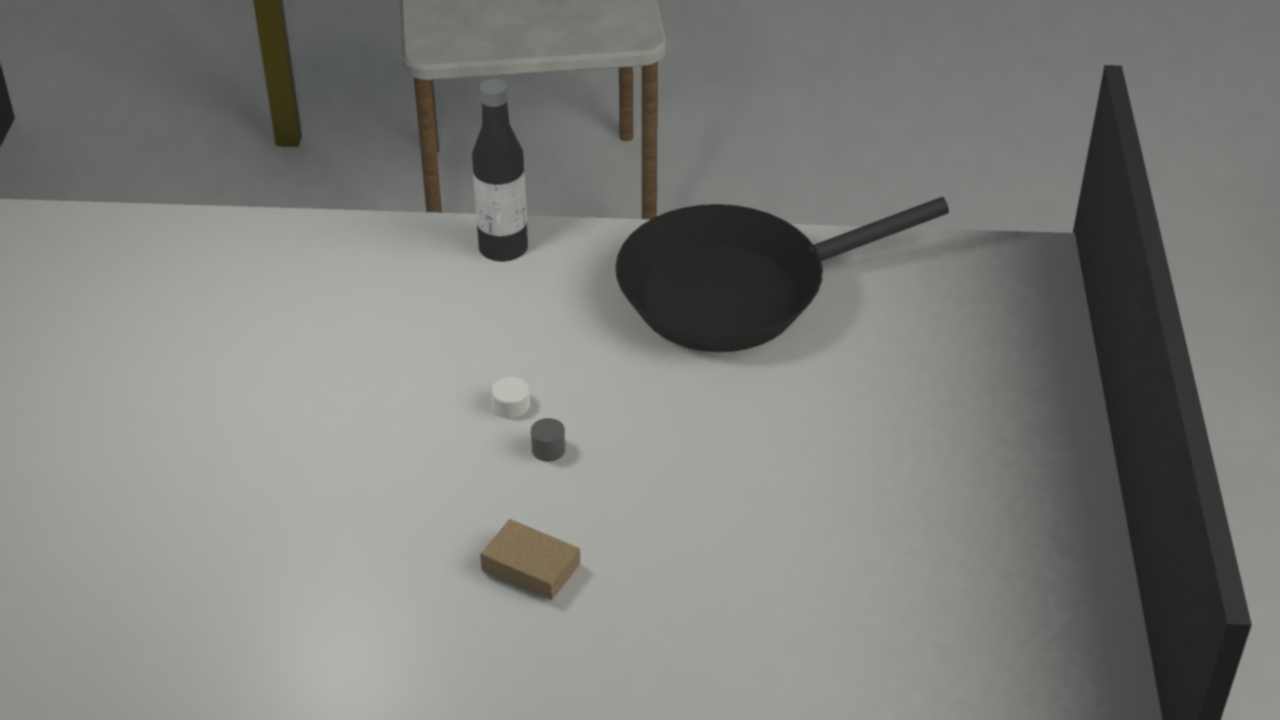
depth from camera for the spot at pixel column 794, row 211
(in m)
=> 3.66
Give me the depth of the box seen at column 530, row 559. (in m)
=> 1.95
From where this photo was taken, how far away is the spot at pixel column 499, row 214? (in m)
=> 2.28
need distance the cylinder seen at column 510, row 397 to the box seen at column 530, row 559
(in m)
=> 0.24
